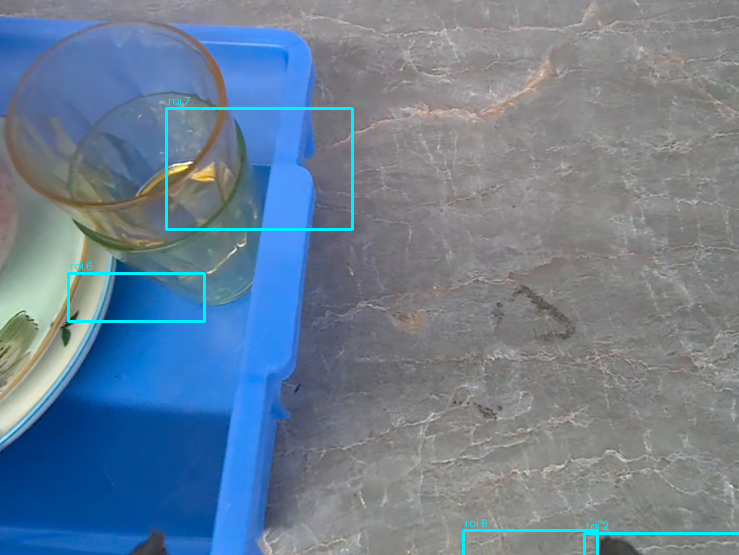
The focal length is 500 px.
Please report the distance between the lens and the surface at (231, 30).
~0.261m
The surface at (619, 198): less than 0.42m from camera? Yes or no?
yes
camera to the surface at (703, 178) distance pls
~0.336m
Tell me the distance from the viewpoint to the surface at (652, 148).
~0.347m
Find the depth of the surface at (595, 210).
~0.329m
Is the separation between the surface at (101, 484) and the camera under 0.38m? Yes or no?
yes
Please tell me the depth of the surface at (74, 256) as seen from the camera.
~0.266m
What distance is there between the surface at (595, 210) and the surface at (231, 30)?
~0.243m
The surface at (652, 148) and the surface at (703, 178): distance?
~0.038m
